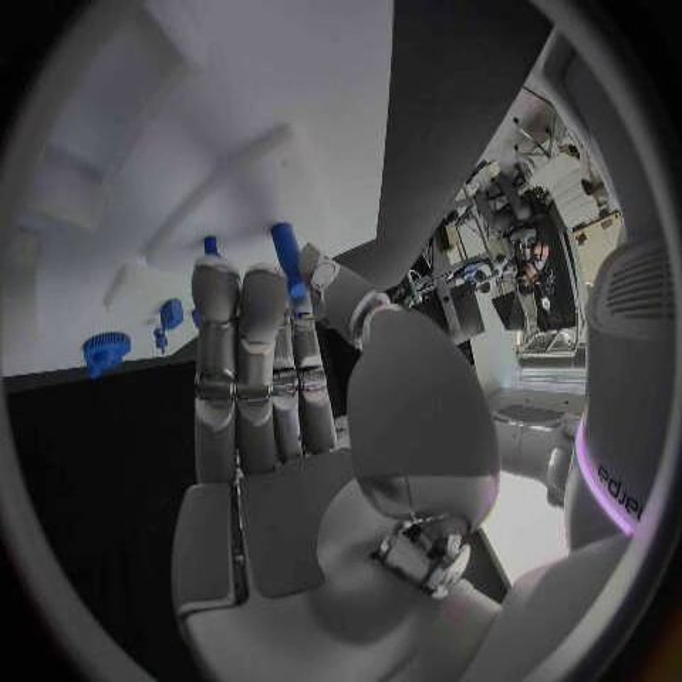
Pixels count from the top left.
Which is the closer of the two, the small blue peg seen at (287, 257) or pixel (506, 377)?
the small blue peg seen at (287, 257)
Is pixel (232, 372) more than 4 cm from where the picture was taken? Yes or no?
yes
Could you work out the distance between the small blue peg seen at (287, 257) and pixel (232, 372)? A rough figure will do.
~7 cm
